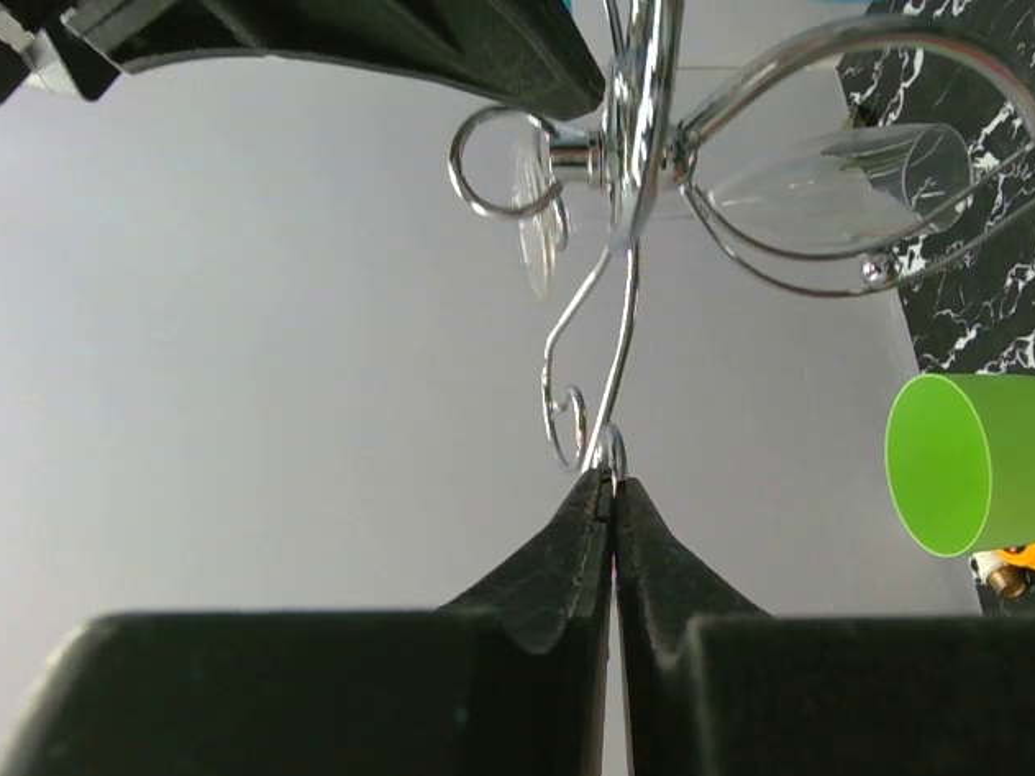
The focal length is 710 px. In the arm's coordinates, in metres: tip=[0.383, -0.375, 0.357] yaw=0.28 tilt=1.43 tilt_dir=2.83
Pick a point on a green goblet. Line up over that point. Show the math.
Green goblet: at (1021, 458)
Where the gripper would land: right of the image
Offset right in the image ~ -0.104 m
Offset up in the image ~ -0.046 m
Image right, in the arm's axes = (cos(yaw), sin(yaw)) = (cos(0.28), sin(0.28)) = (0.961, 0.276)
Image up, in the arm's axes = (-sin(yaw), cos(yaw)) = (-0.276, 0.961)
Move = offset right * image right + offset up * image up = -0.104 * (0.961, 0.276) + (-0.046) * (-0.276, 0.961) = (-0.087, -0.073) m
Target = tip + move = (0.383, -0.375) + (-0.087, -0.073) = (0.296, -0.448) m
Distance to move = sqrt((-0.087)**2 + (-0.073)**2) = 0.114 m
Lined up before the move (within 0.02 m)? 0.114 >= 0.02, so no
